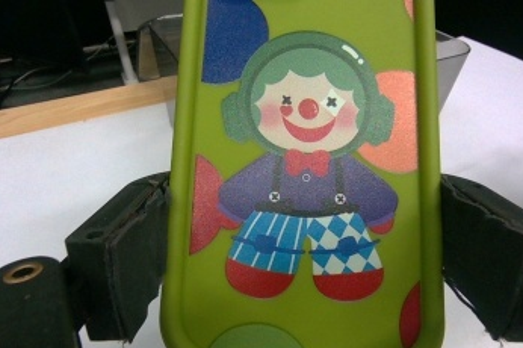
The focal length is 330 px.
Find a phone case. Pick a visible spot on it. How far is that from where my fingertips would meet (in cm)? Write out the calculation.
Where the fingertips would meet: pixel (300, 200), depth ≈ 11.2 cm
Phone case: pixel (303, 280), depth ≈ 8.1 cm
Ahead = object depth - fingertip depth = 8.1 - 11.2 = -3.1 cm
Right of the fingertips ≈ -0.2 cm
Down from the fingertips ≈ 1.8 cm
Straight-line distance = √(ahead² + right² + down²) = √((-3.1)² + (-0.2)² + 1.8²) = 3.6 cm
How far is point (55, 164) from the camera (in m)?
0.287
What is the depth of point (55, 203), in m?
0.255
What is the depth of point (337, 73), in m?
0.086
